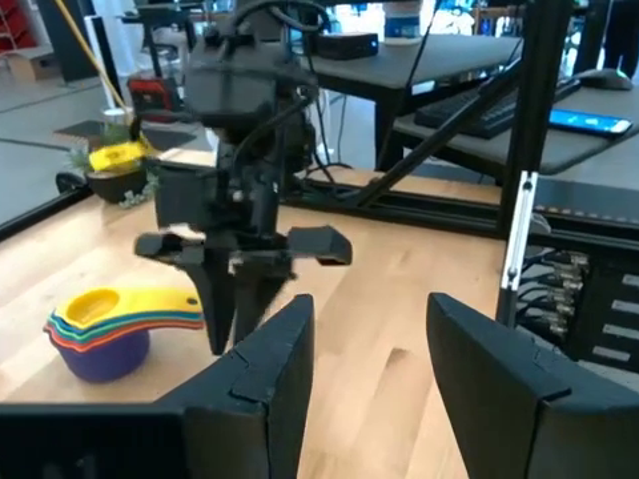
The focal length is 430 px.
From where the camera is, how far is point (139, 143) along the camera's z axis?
80.2cm

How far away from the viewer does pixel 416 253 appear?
58.9 centimetres

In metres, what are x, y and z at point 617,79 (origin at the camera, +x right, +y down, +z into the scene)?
(0.687, -0.370, 0.968)

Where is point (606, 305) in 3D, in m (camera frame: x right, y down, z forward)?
(0.394, 0.091, 0.574)

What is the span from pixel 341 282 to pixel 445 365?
45.2 centimetres

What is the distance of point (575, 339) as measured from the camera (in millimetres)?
620

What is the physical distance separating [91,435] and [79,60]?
6233 mm

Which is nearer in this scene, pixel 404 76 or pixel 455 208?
pixel 455 208

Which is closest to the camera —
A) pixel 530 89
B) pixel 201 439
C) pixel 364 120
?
pixel 201 439

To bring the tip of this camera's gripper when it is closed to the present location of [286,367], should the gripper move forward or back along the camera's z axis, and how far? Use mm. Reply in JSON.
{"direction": "back", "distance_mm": 38}

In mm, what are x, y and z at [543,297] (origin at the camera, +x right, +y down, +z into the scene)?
(337, 87, 634)

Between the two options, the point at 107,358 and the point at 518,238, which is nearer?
the point at 107,358

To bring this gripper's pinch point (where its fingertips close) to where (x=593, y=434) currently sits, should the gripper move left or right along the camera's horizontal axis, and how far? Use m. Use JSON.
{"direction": "right", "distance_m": 0.017}

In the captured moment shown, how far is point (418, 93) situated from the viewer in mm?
876

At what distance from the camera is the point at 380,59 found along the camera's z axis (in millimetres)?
1054

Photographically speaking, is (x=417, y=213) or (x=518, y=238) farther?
(x=417, y=213)

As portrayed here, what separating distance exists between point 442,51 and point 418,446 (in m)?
1.02

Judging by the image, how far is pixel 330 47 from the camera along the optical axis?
106.7 centimetres

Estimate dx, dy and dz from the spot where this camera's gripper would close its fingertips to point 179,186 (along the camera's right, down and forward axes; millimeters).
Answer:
(-110, -56, 189)

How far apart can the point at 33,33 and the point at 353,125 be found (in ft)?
19.20

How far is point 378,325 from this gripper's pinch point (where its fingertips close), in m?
0.38

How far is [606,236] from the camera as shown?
1.876 feet

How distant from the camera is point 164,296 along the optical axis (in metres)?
0.43

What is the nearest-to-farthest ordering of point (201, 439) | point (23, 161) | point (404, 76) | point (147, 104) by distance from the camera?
point (201, 439), point (404, 76), point (23, 161), point (147, 104)

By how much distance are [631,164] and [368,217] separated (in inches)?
111.66

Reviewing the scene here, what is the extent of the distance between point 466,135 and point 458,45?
1.651 feet

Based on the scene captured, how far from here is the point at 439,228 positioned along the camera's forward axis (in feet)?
2.08
